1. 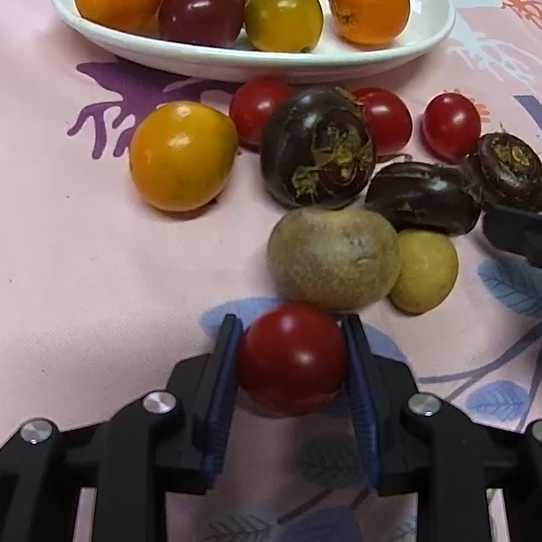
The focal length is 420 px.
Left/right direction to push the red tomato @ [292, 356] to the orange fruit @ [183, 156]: left.
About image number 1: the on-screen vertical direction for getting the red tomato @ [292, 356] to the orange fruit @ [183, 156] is up
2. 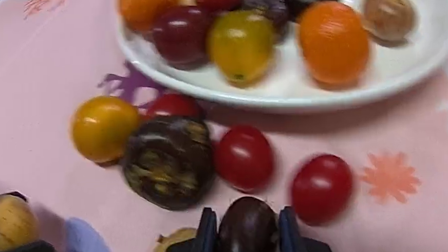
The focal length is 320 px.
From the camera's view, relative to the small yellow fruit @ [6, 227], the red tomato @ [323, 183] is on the right.
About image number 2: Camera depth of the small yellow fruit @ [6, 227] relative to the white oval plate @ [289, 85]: closer.
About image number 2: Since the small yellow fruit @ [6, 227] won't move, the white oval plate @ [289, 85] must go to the left in the image to meet it.
